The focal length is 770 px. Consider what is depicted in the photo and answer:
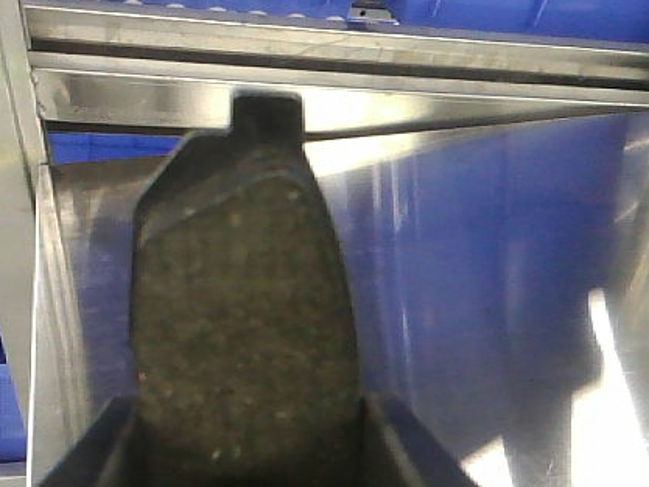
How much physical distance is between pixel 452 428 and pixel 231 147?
30.5 centimetres

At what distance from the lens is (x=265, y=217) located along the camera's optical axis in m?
0.102

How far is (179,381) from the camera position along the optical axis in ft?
0.347

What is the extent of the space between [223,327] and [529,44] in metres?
0.624

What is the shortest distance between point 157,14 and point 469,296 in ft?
1.006

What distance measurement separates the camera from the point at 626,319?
1.524 ft

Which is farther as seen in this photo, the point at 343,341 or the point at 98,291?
the point at 98,291

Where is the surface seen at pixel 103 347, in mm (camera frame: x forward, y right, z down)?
(417, -122, 58)

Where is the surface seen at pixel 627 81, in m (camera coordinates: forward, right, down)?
(0.725, 0.270, -0.145)

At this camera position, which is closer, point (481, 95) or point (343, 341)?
point (343, 341)

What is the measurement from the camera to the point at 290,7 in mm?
689

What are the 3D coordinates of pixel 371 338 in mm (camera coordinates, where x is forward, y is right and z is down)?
(433, 26, 53)

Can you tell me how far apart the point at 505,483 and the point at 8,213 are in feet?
1.307

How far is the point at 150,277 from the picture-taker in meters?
0.103

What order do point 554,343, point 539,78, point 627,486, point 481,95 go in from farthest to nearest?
1. point 539,78
2. point 481,95
3. point 554,343
4. point 627,486

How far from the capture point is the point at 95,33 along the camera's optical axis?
21.89 inches

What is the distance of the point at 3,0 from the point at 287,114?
0.437 meters

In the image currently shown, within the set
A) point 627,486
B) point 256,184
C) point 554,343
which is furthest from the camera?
point 554,343

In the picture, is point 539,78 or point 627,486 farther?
point 539,78

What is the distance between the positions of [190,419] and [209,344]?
11 mm

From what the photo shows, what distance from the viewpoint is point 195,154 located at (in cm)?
11.1

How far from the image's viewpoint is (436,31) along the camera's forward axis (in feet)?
2.136

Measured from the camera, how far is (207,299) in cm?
10.4
